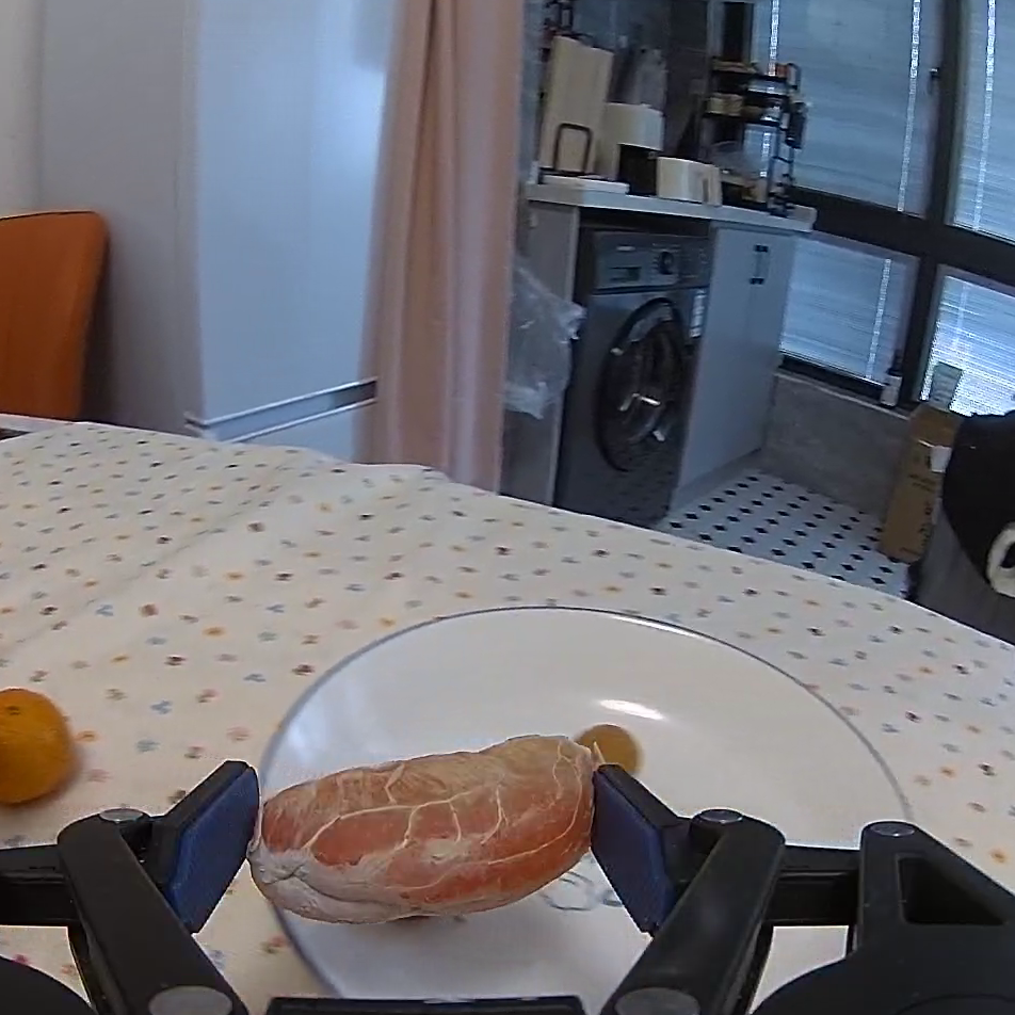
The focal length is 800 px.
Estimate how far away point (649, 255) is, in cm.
165.8
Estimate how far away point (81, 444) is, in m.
0.567
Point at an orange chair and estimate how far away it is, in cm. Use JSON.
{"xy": [10, 311], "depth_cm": 105.9}
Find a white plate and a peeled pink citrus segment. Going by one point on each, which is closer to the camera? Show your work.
White plate: pixel (724, 695), depth ≈ 28.9 cm
Peeled pink citrus segment: pixel (425, 834), depth ≈ 12.5 cm
Depths: 12.5 < 28.9
Closer: peeled pink citrus segment
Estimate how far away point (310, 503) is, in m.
0.467
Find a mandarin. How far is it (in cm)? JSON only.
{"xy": [17, 745], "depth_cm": 24.5}
